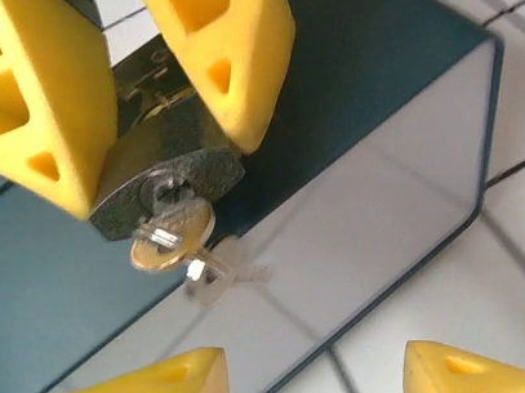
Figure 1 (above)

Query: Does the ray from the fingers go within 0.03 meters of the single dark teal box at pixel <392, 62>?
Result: no
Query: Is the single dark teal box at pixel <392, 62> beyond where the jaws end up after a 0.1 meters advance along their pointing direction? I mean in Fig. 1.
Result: no
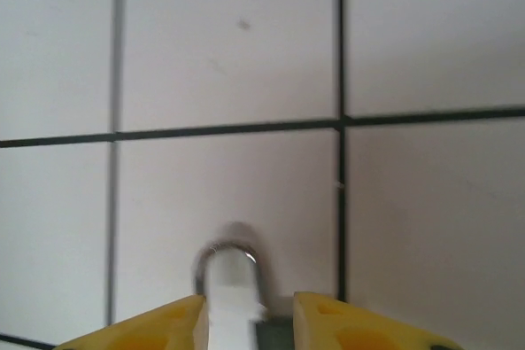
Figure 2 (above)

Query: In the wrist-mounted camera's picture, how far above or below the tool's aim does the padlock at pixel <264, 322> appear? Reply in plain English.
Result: Move 0.032 meters down.
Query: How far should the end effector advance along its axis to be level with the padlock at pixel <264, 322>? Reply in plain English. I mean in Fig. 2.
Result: Estimated 0.026 meters.
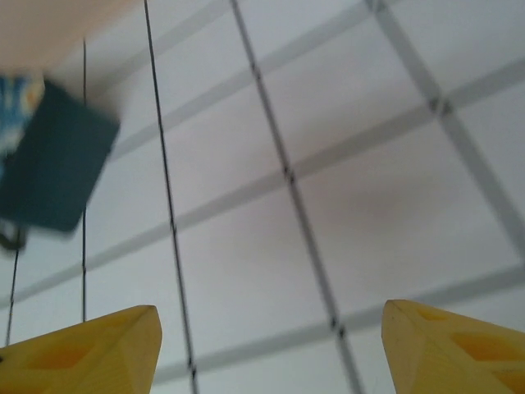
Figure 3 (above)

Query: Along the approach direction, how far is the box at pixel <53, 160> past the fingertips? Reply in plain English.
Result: About 0.189 meters, forward only.
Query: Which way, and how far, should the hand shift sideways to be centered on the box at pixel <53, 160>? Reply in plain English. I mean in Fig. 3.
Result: Should be 0.179 meters to the left.
